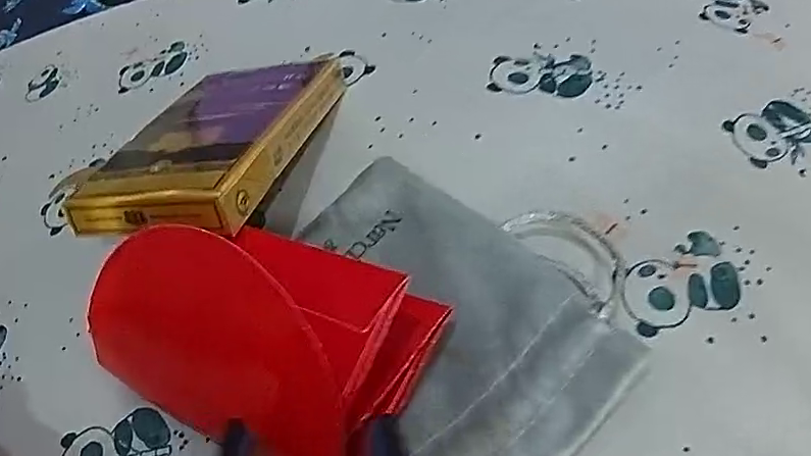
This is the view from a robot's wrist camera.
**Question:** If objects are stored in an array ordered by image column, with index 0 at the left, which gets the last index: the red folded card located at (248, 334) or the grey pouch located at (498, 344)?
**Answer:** The grey pouch

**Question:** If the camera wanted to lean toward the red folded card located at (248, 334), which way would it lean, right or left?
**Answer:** Left

